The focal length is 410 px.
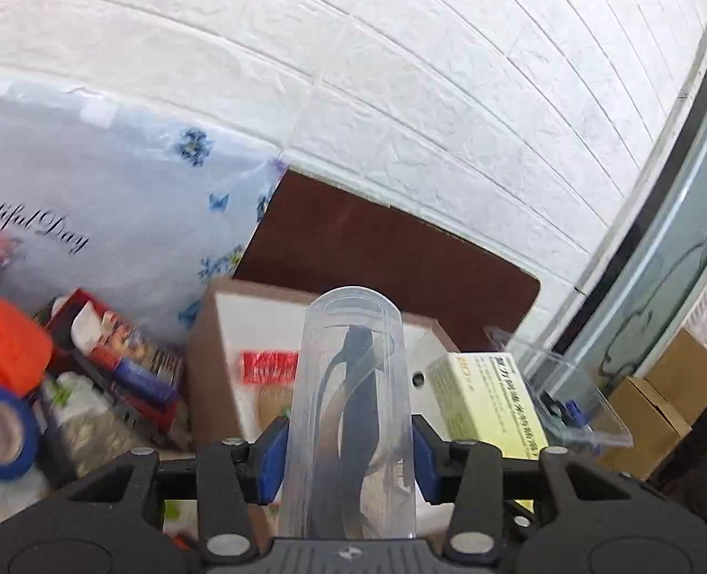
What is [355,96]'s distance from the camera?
1.323 ft

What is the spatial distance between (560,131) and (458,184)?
21.2cm

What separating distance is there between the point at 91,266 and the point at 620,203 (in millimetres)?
917

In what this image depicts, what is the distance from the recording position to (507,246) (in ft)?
2.094

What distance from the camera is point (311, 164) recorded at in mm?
425

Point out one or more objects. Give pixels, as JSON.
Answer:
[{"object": "clear case", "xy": [353, 409]}]

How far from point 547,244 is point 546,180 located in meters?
0.139

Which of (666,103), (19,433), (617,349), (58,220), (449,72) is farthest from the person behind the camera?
(617,349)

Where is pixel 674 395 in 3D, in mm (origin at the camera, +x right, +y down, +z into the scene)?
(1320, 409, 1269)

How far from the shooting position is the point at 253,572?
48 millimetres

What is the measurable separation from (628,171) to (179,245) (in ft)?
2.678

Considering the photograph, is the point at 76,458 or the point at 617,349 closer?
the point at 76,458

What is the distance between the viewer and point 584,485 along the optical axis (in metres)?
0.073

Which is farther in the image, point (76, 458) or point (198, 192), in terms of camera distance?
point (198, 192)

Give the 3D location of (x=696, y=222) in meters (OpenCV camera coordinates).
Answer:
(1.077, -0.233, 0.955)

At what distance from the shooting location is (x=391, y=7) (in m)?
0.359

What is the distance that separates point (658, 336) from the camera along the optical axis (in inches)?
52.00

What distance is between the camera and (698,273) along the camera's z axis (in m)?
1.206
